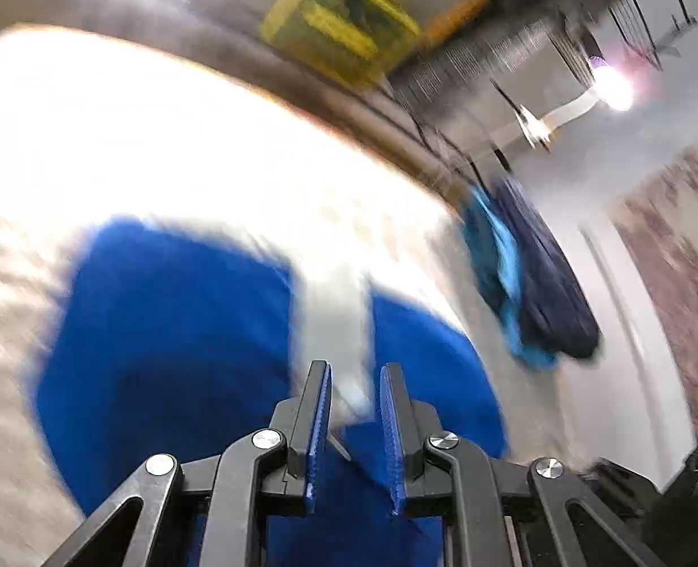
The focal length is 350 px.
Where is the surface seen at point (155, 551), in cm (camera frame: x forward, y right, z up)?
(4.0, -3.4, -4.7)

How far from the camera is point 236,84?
1.262ft

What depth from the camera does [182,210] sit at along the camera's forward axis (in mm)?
250

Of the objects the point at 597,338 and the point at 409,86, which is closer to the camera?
the point at 597,338

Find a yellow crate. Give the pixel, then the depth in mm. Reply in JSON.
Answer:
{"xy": [342, 31], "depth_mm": 721}

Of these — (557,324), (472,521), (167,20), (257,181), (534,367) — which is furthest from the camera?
(167,20)

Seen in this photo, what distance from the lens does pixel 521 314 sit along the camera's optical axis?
1.615 ft

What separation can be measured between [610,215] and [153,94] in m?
1.54

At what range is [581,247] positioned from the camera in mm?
1219

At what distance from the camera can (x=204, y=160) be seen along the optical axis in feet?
0.95

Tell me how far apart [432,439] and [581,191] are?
1636mm

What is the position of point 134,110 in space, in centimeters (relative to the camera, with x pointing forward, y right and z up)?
(26.2, -21.0, 16.9)

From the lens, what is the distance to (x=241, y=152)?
324mm

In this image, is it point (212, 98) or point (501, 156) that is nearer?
point (212, 98)

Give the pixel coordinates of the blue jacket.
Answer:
(172, 357)

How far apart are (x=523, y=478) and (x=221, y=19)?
40.92 inches

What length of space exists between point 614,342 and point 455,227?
36.69 inches

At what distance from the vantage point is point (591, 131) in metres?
1.27

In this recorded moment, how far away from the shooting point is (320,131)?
44.7 cm
